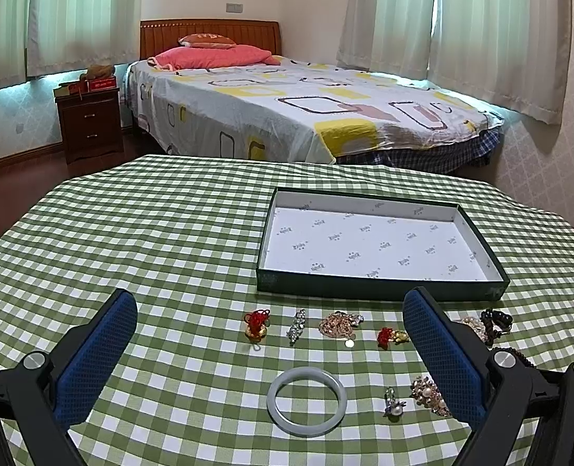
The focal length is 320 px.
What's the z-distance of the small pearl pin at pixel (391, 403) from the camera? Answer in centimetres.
25.7 cm.

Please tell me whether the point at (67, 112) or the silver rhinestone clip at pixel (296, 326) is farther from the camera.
The point at (67, 112).

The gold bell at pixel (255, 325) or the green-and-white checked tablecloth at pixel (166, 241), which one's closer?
The gold bell.

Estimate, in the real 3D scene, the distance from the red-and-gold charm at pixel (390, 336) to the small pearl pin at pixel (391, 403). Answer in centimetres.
8.0 cm.

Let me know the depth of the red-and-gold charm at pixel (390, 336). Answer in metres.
0.320 m.

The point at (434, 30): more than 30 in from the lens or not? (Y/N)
Y.

